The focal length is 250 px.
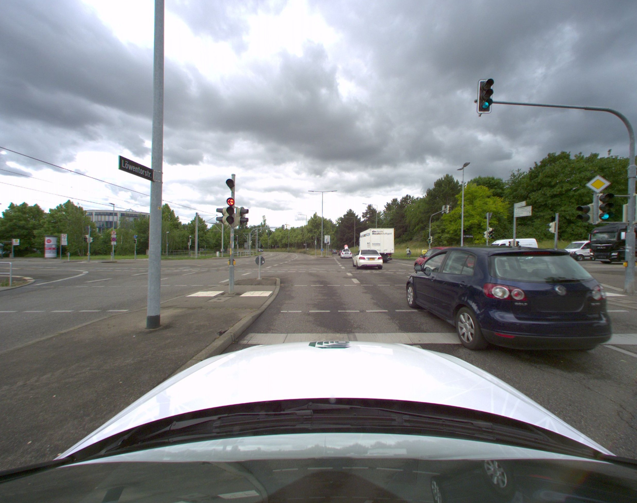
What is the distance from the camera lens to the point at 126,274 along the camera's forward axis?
1621 cm

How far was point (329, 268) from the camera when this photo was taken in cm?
1856

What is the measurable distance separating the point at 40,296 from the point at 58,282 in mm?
4648

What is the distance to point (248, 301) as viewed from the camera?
23.5ft

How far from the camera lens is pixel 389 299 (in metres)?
7.37

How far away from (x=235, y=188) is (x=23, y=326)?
5.63 metres

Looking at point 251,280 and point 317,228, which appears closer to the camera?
point 251,280

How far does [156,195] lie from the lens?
174 inches

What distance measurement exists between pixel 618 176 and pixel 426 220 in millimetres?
29106

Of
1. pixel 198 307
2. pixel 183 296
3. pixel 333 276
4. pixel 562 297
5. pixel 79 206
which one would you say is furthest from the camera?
pixel 79 206

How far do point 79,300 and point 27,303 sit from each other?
1229 mm

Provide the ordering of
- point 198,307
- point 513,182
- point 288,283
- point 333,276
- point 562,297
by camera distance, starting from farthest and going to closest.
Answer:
point 513,182, point 333,276, point 288,283, point 198,307, point 562,297

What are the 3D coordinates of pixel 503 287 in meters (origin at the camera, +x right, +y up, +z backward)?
(2.33, -0.44, -3.06)

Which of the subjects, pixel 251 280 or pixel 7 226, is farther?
pixel 7 226

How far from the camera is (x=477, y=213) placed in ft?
144

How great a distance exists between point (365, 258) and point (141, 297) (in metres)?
12.7

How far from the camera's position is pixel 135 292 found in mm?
9143

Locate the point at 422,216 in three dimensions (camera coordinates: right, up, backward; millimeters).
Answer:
(25376, 8301, -59661)

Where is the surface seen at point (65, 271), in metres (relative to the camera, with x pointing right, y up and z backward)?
(-18.58, -1.43, -18.94)

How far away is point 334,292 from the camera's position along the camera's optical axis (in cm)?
846

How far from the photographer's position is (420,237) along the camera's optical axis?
204ft

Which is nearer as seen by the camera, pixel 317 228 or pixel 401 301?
pixel 401 301

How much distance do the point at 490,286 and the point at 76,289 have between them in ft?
44.1
